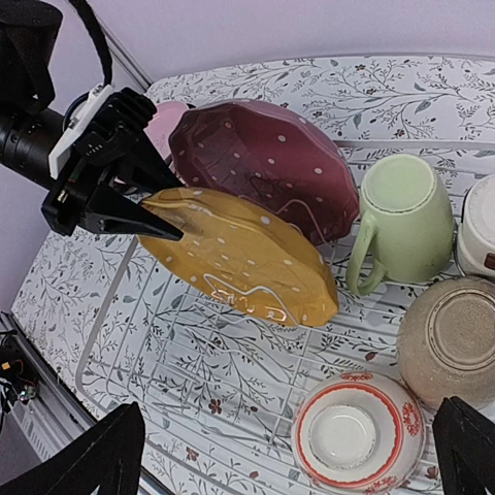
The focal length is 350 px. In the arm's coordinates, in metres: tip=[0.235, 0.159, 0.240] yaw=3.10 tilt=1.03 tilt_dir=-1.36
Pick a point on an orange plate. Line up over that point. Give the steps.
Orange plate: pixel (241, 262)
Going straight down, the gripper lands at: (374, 426)
Gap right in the image ≈ -0.077 m
Gap up in the image ≈ 0.121 m
Image right, in the arm's axes = (cos(yaw), sin(yaw)) = (cos(3.10), sin(3.10)) = (-0.999, 0.042)
Image up, in the arm's axes = (-sin(yaw), cos(yaw)) = (-0.042, -0.999)
Move = gap right × image right + gap up × image up = -0.077 × (-0.999, 0.042) + 0.121 × (-0.042, -0.999) = (0.072, -0.124) m
Target = tip + move = (0.235, 0.159) + (0.072, -0.124) = (0.307, 0.035) m
Distance to move = √(0.072² + (-0.124)²) = 0.143 m
Lined up before the move (within 0.02 m)? 0.143 ≥ 0.02, so no
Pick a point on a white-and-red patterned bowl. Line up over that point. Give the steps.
White-and-red patterned bowl: pixel (354, 434)
Going straight down, the gripper lands at: (374, 426)
Gap right in the image ≈ -0.015 m
Gap up in the image ≈ -0.005 m
Image right, in the arm's axes = (cos(yaw), sin(yaw)) = (cos(3.10), sin(3.10)) = (-0.999, 0.042)
Image up, in the arm's axes = (-sin(yaw), cos(yaw)) = (-0.042, -0.999)
Move = gap right × image right + gap up × image up = -0.015 × (-0.999, 0.042) + (-0.005) × (-0.042, -0.999) = (0.015, 0.004) m
Target = tip + move = (0.235, 0.159) + (0.015, 0.004) = (0.250, 0.163) m
Distance to move = √(0.015² + 0.004²) = 0.016 m
Lined up before the move (within 0.02 m)? 0.016 < 0.02, so yes
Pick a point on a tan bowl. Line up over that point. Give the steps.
Tan bowl: pixel (460, 352)
Going straight down, the gripper lands at: (374, 426)
Gap right in the image ≈ 0.064 m
Gap up in the image ≈ 0.042 m
Image right, in the arm's axes = (cos(yaw), sin(yaw)) = (cos(3.10), sin(3.10)) = (-0.999, 0.042)
Image up, in the arm's axes = (-sin(yaw), cos(yaw)) = (-0.042, -0.999)
Move = gap right × image right + gap up × image up = 0.064 × (-0.999, 0.042) + 0.042 × (-0.042, -0.999) = (-0.066, -0.039) m
Target = tip + move = (0.235, 0.159) + (-0.066, -0.039) = (0.169, 0.120) m
Distance to move = √((-0.066)² + (-0.039)²) = 0.077 m
Lined up before the move (within 0.02 m)? 0.077 ≥ 0.02, so no
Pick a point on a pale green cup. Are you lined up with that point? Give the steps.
Pale green cup: pixel (400, 217)
Going straight down, the gripper lands at: (374, 426)
Gap right in the image ≈ 0.042 m
Gap up in the image ≈ 0.133 m
Image right, in the arm's axes = (cos(yaw), sin(yaw)) = (cos(3.10), sin(3.10)) = (-0.999, 0.042)
Image up, in the arm's axes = (-sin(yaw), cos(yaw)) = (-0.042, -0.999)
Move = gap right × image right + gap up × image up = 0.042 × (-0.999, 0.042) + 0.133 × (-0.042, -0.999) = (-0.048, -0.131) m
Target = tip + move = (0.235, 0.159) + (-0.048, -0.131) = (0.187, 0.028) m
Distance to move = √((-0.048)² + (-0.131)²) = 0.140 m
Lined up (within 0.02 m)? 0.140 ≥ 0.02, so no
